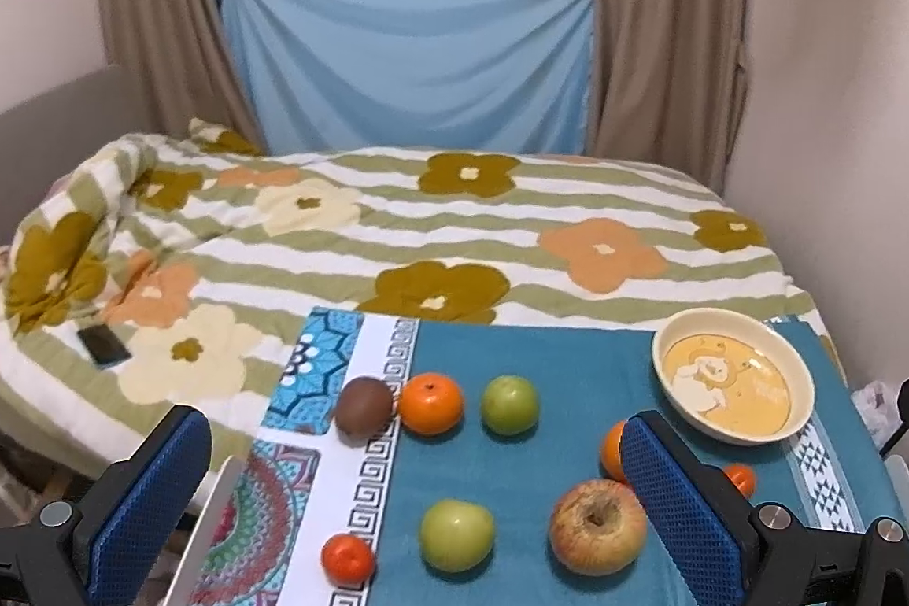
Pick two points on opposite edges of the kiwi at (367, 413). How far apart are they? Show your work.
True span ≈ 5.0 cm
Opposite edges: (338, 400), (390, 423)
Span in pixels = √((390 − 338)² + (423 − 400)²) = 57 px
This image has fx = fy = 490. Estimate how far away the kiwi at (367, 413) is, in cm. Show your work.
Depth = focal length × true span / span in pixels = 490 × 5.0 / 57 = 43.0 cm
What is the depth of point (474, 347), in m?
0.518
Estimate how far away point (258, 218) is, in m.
1.133
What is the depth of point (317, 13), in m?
1.484
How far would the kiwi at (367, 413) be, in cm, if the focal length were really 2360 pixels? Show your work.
Depth = focal length × true span / span in pixels = 2360 × 5.0 / 57 = 207.0 cm
